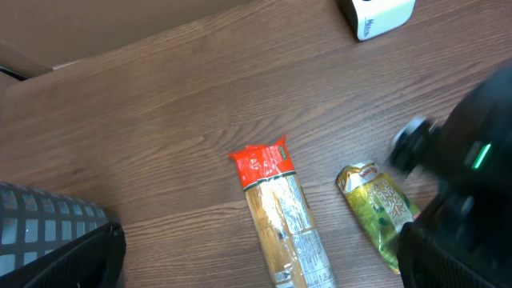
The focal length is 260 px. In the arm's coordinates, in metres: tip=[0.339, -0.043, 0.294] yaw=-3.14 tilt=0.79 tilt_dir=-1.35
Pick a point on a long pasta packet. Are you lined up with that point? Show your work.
Long pasta packet: at (294, 251)
Going straight down, the gripper lands at: (298, 230)
Offset right in the image ~ -0.006 m
Offset up in the image ~ -0.026 m
Image right, in the arm's axes = (cos(yaw), sin(yaw)) = (cos(-3.14), sin(-3.14)) = (-1.000, -0.002)
Image up, in the arm's axes = (-sin(yaw), cos(yaw)) = (0.002, -1.000)
Move = offset right * image right + offset up * image up = -0.006 * (-1.000, -0.002) + (-0.026) * (0.002, -1.000) = (0.006, 0.026) m
New position = tip + move = (0.339, -0.043) + (0.006, 0.026) = (0.345, -0.017) m
Length of the move = sqrt(0.006**2 + 0.026**2) = 0.027 m
Lined up (within 0.02 m)? 0.027 >= 0.02, so no
